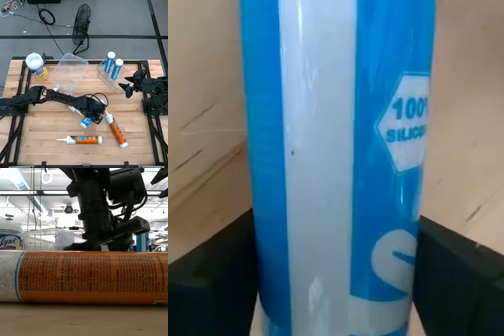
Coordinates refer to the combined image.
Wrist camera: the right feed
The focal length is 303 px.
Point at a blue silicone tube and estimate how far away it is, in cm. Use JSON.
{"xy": [338, 159], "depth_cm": 6.8}
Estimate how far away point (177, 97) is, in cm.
8.9
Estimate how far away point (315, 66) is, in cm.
6.4
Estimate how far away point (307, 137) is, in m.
0.068
